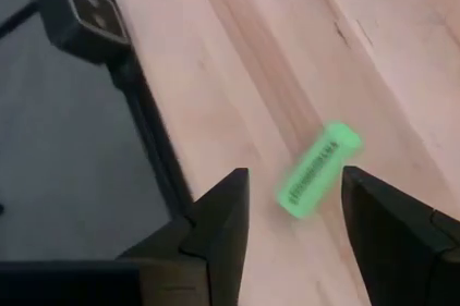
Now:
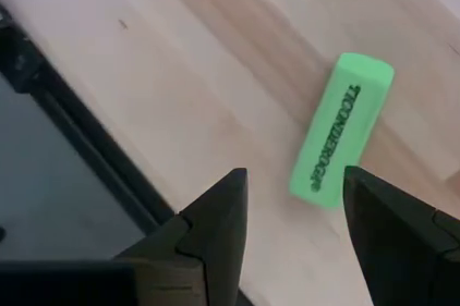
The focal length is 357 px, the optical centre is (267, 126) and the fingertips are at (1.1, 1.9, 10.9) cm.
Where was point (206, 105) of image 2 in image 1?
[237, 128]
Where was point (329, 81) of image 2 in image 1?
[319, 134]
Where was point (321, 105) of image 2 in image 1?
[310, 148]
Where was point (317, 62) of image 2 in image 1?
[316, 121]
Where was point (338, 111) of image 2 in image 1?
[319, 155]
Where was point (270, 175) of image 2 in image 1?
[264, 186]
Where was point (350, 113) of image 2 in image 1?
[326, 158]
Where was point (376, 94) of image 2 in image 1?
[346, 152]
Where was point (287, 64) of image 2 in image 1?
[296, 117]
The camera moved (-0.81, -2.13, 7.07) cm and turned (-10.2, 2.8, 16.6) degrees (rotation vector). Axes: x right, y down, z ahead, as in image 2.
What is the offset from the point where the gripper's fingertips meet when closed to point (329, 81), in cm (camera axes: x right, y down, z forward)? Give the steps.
In image 1: (319, 134)
Lens distortion: small
Corrected for the turn = (319, 134) rotated by (10.2, -2.8, -16.6) degrees = (293, 58)
Disparity in x = 293 - 329 = -36 px
Pixels from centre = 293 - 267 = 26 px
Depth = (focal length * move right - pixels from centre * move ahead) / disparity = (357 * (-0.81) - 26 * 7.07) / (-36) = (-289.17 - 183.82) / (-36) = -472.99 / (-36) = 13.1 cm
Right of the camera = (x - centre x) * depth / focal length = (329 - 267) * 13.1 / 357 = 2.3 cm
Down from the camera = (y - centre y) * depth / focal length = (81 - 126) * 13.1 / 357 = -1.7 cm
From the fingertips = (right, down, depth) - fingertips = (2.3, -1.7, 13.1) - (1.1, 1.9, 10.9) = (1.2, -3.6, 2.2) cm
Would the fingertips close on that exact spot? no
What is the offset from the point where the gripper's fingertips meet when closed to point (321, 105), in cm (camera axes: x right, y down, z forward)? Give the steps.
In image 1: (310, 148)
Lens distortion: small
Corrected for the turn = (310, 148) rotated by (10.2, -2.8, -16.6) degrees = (288, 74)
Disparity in x = 288 - 321 = -33 px
Pixels from centre = 288 - 267 = 21 px
Depth = (focal length * move right - pixels from centre * move ahead) / disparity = (357 * (-0.81) - 21 * 7.07) / (-33) = (-289.17 - 148.47) / (-33) = -437.64 / (-33) = 13.3 cm
Right of the camera = (x - centre x) * depth / focal length = (321 - 267) * 13.3 / 357 = 2.0 cm
Down from the camera = (y - centre y) * depth / focal length = (105 - 126) * 13.3 / 357 = -0.8 cm
From the fingertips = (right, down, depth) - fingertips = (2.0, -0.8, 13.3) - (1.1, 1.9, 10.9) = (0.9, -2.7, 2.4) cm
Would the fingertips close on that exact spot? no
